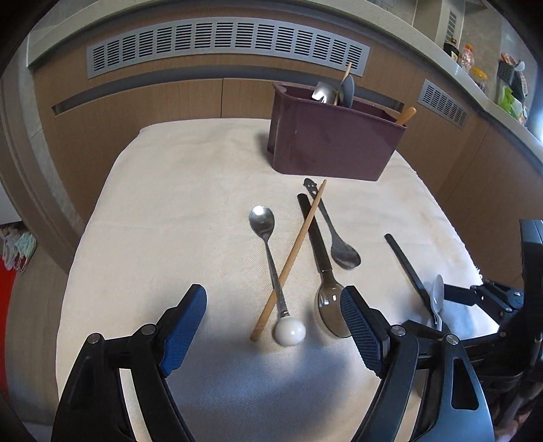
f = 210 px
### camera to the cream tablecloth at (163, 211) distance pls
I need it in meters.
0.200 meters

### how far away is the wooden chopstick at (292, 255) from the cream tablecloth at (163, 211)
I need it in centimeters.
14.1 centimeters

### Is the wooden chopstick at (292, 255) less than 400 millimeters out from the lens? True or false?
true

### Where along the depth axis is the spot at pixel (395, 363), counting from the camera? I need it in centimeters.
5.2 centimeters

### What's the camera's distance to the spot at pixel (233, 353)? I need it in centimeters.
12.8 centimeters

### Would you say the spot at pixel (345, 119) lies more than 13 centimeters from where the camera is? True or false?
true

